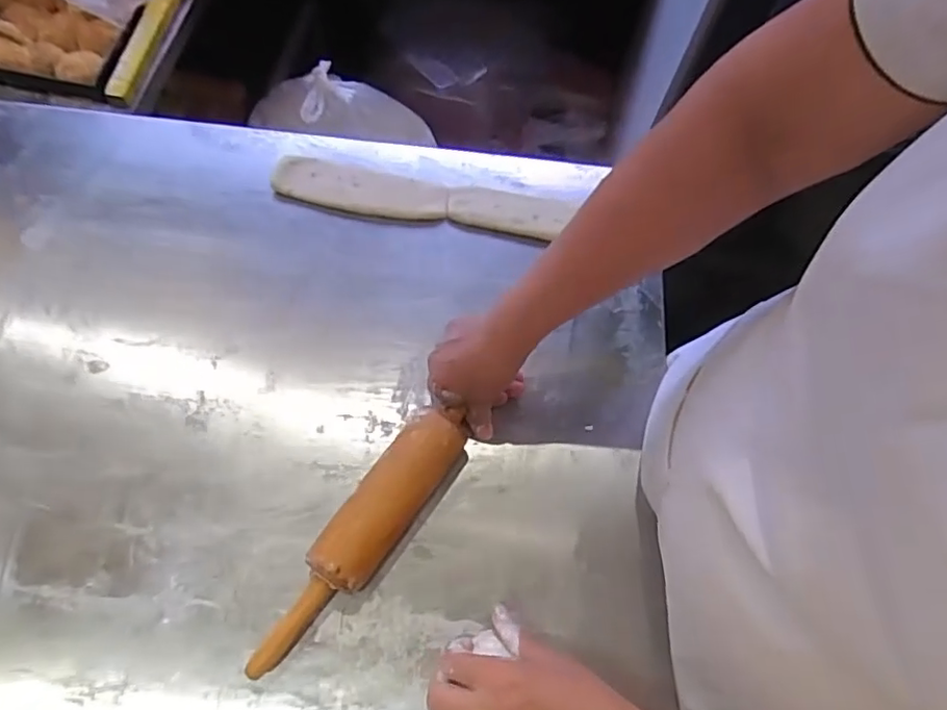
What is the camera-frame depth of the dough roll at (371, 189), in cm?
69.5
